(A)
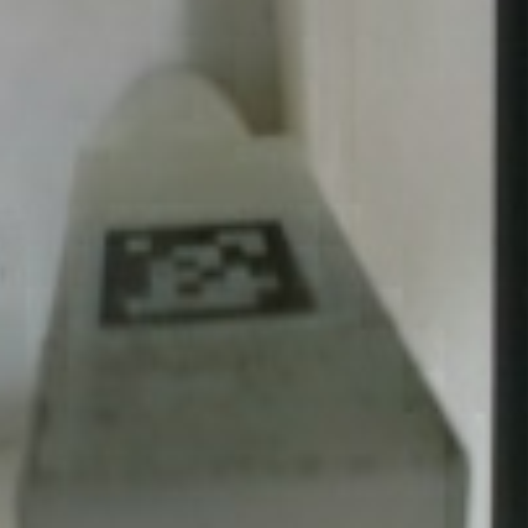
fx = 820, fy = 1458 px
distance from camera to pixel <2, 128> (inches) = 5
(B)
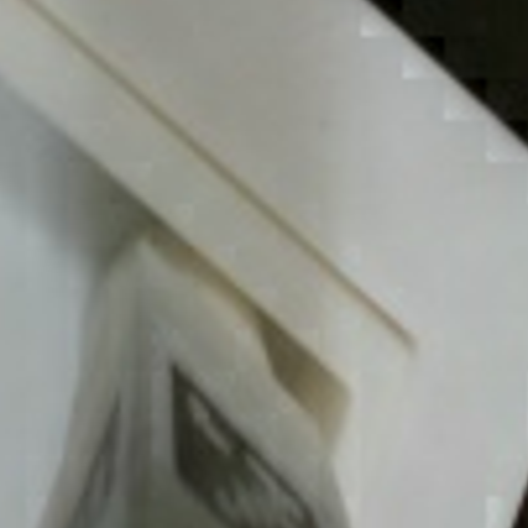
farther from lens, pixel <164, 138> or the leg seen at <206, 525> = pixel <164, 138>
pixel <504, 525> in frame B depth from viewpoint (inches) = 5
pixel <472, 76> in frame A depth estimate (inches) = 5
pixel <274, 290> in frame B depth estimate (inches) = 5
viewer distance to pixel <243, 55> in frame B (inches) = 4
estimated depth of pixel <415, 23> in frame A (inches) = 5
